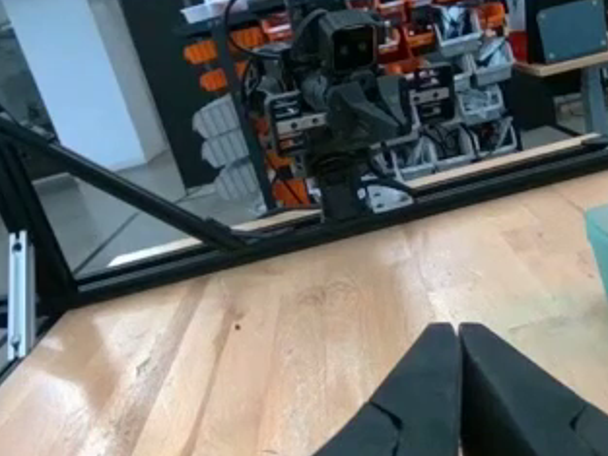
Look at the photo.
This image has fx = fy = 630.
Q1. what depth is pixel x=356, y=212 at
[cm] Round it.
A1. about 79 cm

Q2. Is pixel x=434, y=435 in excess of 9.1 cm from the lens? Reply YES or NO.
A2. NO

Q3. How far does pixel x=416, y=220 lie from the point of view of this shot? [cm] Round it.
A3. about 78 cm

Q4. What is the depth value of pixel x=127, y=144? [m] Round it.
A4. about 5.49 m

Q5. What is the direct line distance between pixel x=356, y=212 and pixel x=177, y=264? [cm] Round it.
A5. about 24 cm

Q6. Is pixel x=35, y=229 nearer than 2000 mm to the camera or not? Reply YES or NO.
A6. YES

